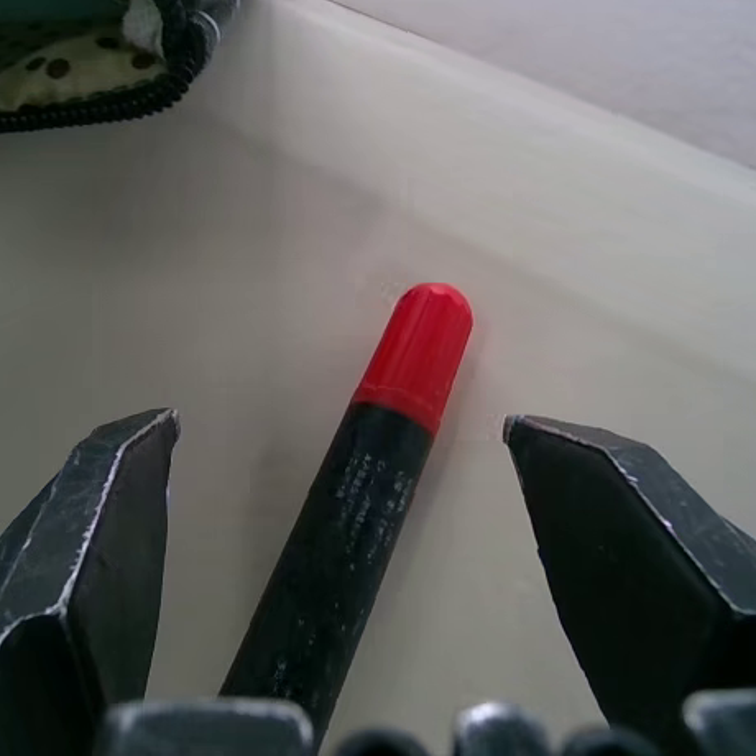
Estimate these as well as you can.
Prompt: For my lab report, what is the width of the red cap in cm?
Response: That'd be about 1.7cm.

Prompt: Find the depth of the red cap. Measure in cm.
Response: Roughly 13.2cm.

